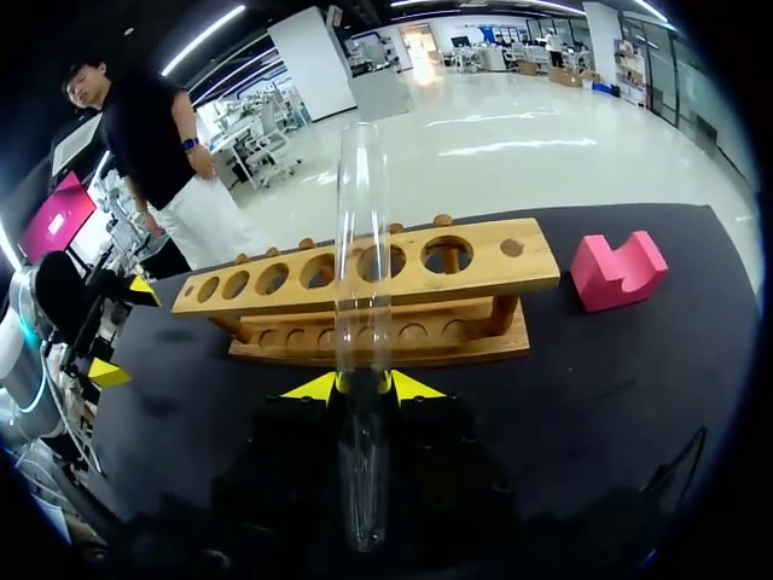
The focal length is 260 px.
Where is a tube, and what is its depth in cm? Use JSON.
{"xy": [364, 295], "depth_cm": 9.9}
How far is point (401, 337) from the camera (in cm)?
16.6
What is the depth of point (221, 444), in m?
0.157
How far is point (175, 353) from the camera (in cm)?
24.7
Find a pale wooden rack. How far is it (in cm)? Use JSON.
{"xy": [457, 313], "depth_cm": 16.2}
